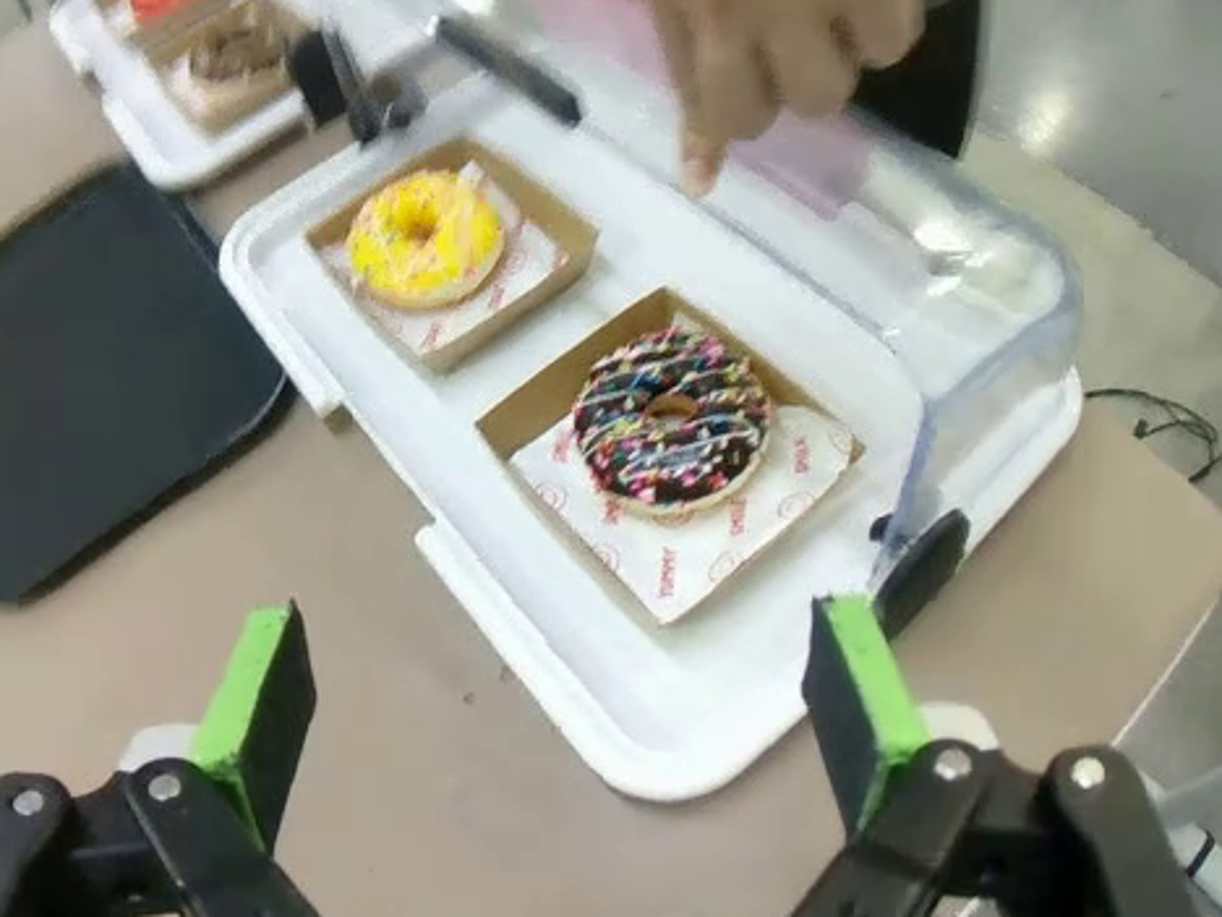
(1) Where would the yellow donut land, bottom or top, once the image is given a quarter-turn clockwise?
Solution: top
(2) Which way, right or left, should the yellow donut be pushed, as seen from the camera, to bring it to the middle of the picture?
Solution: right
